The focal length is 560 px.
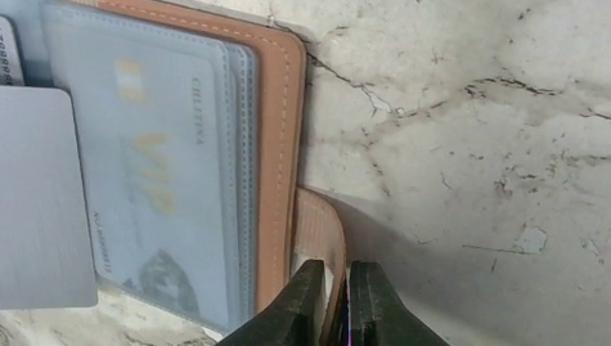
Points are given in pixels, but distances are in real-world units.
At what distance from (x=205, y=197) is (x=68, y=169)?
0.151 ft

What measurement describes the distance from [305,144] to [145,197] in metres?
0.053

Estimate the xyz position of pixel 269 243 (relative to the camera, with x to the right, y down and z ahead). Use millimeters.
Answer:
(-10, 20, 158)

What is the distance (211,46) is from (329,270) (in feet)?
0.218

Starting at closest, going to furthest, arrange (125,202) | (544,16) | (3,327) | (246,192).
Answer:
(544,16) → (246,192) → (125,202) → (3,327)

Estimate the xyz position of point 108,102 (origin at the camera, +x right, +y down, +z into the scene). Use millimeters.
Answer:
(-53, -19, 160)

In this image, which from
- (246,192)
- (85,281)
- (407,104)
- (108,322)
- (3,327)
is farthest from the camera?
(3,327)

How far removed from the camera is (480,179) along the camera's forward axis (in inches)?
5.04

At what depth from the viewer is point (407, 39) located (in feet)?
0.404

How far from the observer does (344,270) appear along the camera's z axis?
142 mm

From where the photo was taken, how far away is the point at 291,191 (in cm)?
15.0

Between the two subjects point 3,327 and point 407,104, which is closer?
point 407,104

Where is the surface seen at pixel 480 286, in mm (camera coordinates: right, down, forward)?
(45, 29, 140)

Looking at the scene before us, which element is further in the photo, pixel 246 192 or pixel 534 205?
pixel 246 192

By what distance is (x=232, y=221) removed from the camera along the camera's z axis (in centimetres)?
15.8

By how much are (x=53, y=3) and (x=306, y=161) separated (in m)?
0.080

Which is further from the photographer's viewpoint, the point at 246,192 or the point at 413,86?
the point at 246,192

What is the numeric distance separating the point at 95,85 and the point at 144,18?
0.080ft

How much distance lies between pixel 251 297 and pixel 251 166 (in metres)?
0.043

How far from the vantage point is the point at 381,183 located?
0.141 m

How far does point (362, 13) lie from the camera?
0.412 ft

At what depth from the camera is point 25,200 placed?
177 millimetres

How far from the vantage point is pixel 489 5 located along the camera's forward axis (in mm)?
112
